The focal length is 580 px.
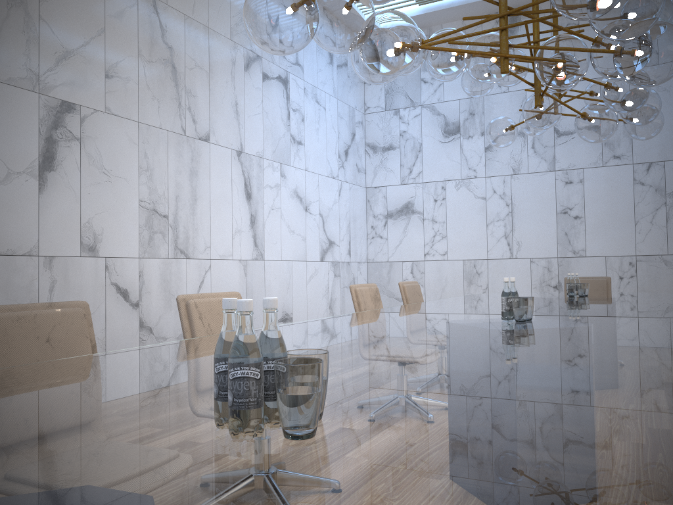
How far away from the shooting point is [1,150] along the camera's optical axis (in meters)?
4.20

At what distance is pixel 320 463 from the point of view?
2.55 ft

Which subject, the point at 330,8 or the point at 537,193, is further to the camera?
the point at 537,193

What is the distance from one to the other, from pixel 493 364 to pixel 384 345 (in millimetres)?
510

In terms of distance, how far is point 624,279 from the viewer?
313 inches

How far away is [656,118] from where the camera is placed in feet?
14.6

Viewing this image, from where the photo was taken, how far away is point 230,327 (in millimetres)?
960

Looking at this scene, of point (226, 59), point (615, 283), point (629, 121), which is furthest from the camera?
point (615, 283)

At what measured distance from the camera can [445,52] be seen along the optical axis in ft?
11.4

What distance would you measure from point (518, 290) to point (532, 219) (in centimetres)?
106

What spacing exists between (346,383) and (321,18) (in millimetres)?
1563

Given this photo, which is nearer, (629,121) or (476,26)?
(629,121)

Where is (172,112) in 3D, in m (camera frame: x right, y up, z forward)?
(-1.62, 1.38, 5.76)

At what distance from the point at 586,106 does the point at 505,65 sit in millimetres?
1562

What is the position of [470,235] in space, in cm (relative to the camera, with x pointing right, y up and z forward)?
(205, 27, 895)

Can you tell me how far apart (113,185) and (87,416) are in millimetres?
4387

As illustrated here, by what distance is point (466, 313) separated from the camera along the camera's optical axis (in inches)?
134

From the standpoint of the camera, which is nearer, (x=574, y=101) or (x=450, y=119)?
(x=574, y=101)

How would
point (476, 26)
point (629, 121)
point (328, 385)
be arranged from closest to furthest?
point (328, 385) → point (629, 121) → point (476, 26)

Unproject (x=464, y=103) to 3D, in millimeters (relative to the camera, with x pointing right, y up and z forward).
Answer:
(1993, 2309, 9038)

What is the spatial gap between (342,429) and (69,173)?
4.43m

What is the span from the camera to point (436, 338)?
219 cm

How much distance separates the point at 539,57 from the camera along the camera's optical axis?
286 cm
